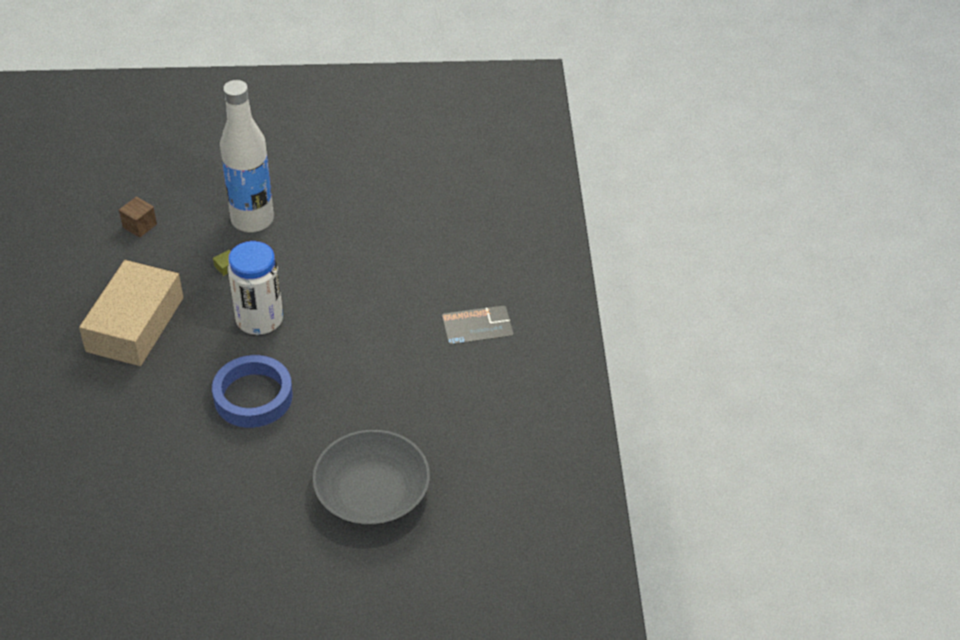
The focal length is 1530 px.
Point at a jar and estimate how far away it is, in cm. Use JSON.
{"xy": [255, 288], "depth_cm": 192.5}
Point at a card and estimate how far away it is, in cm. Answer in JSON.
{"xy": [477, 324], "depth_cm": 201.2}
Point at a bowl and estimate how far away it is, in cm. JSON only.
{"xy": [371, 476], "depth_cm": 183.8}
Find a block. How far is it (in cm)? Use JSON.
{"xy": [137, 217], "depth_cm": 209.2}
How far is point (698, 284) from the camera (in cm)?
321.9
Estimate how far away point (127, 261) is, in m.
2.015
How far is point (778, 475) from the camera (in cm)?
288.3
